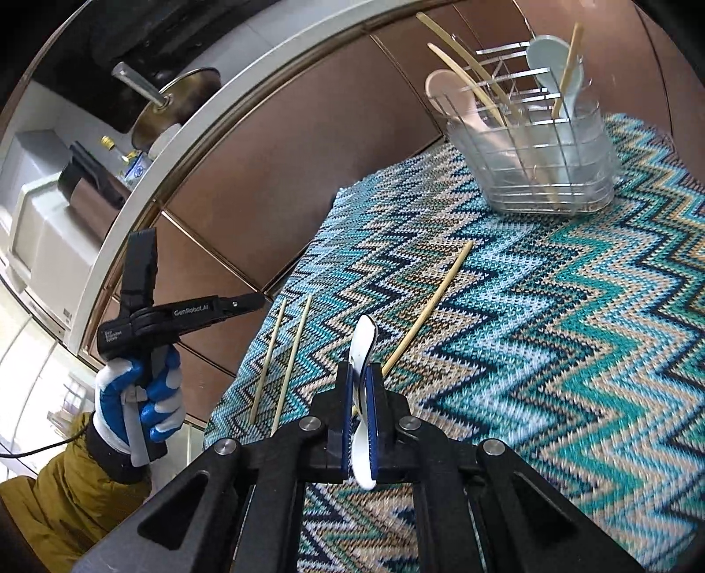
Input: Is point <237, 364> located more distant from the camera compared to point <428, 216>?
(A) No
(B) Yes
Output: B
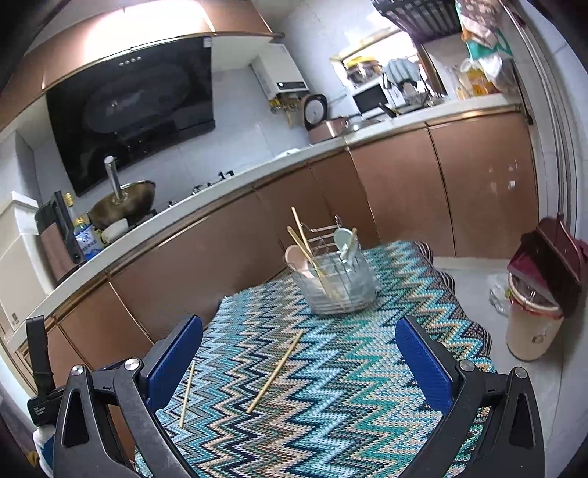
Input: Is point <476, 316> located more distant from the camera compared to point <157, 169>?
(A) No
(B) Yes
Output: A
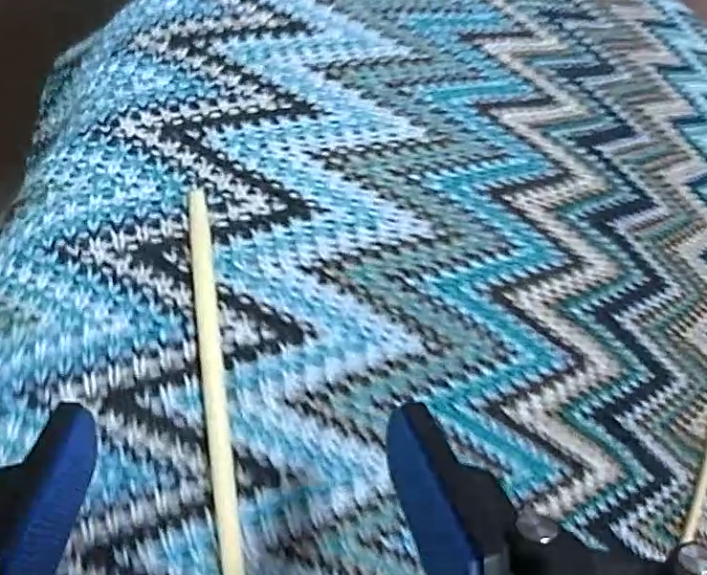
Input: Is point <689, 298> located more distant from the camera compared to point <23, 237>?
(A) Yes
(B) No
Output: A
